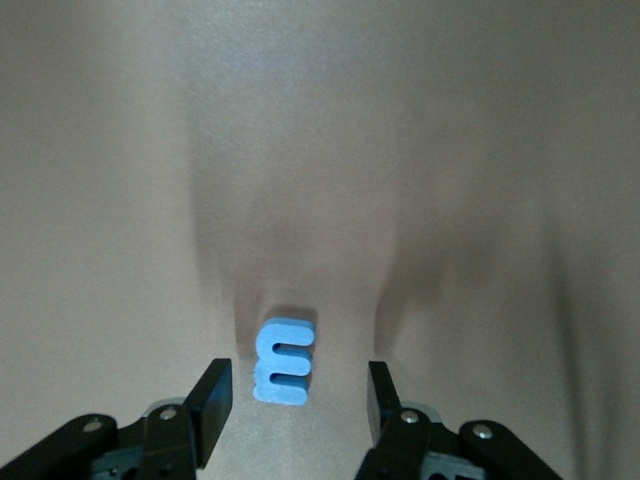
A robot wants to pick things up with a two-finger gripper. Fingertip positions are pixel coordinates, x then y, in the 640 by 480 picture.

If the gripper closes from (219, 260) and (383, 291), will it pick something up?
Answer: No

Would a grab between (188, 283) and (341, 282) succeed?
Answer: No

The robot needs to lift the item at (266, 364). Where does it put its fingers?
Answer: [[230, 352], [337, 363]]

